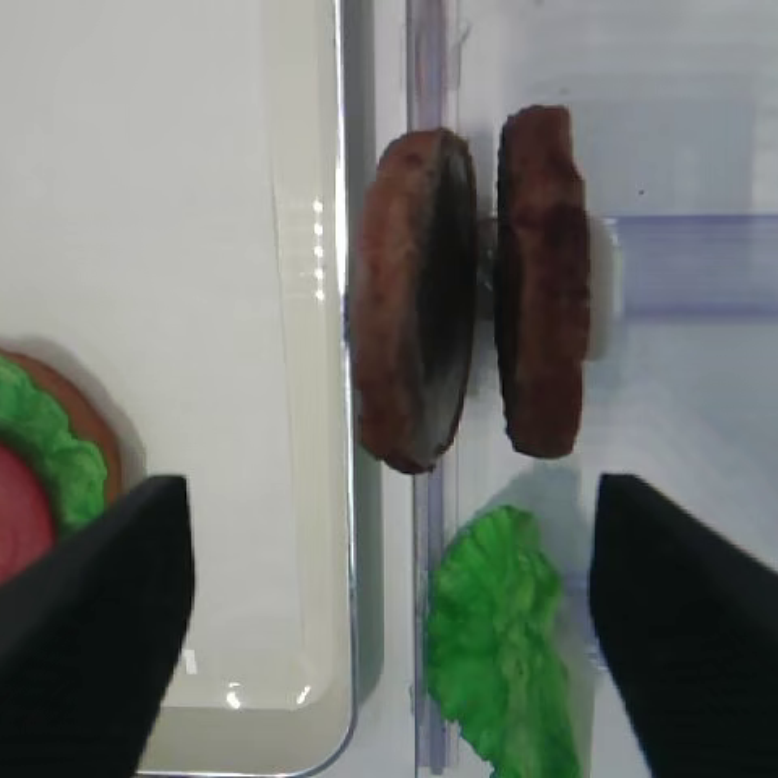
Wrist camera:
the patties side relative to gripper (left/right) = right
depth of the patties = 16.7 cm
